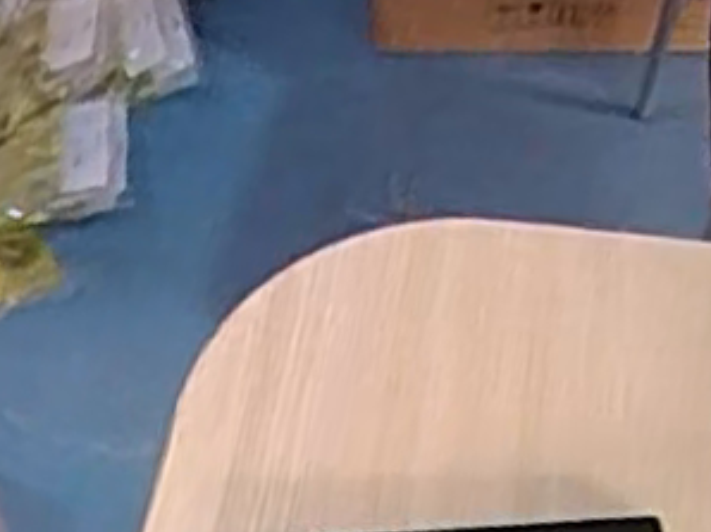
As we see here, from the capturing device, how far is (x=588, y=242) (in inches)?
31.21

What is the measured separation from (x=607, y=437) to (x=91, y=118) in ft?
3.69

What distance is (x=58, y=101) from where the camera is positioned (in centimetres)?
174.6

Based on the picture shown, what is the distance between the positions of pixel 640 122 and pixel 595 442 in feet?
3.69

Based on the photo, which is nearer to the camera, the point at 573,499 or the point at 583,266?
the point at 573,499

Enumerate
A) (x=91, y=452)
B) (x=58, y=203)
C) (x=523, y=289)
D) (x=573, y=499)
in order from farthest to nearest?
(x=58, y=203) > (x=91, y=452) > (x=523, y=289) > (x=573, y=499)

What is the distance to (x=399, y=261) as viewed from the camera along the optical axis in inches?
30.76

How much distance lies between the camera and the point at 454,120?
183.8 centimetres

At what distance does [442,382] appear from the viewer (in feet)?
2.43

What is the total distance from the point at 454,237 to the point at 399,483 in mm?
151

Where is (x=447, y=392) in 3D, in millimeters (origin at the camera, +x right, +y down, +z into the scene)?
(45, 62, 736)

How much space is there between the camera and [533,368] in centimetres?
73.7

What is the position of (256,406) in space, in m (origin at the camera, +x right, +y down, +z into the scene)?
(-0.048, 0.069, 0.733)

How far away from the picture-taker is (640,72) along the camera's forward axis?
178.9cm

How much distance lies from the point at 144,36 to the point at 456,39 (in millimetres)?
377

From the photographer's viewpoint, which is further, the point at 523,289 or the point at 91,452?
the point at 91,452

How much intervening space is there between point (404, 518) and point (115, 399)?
2.784 feet

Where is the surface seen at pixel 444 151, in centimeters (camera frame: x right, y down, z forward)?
(10.8, -13.9, 183.6)

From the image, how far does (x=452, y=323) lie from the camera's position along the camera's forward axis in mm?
757

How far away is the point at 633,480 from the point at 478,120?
1176 millimetres

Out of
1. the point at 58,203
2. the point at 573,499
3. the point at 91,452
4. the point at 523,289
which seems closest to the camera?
the point at 573,499

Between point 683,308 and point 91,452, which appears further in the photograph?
point 91,452

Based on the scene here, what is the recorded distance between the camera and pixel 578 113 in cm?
180.4
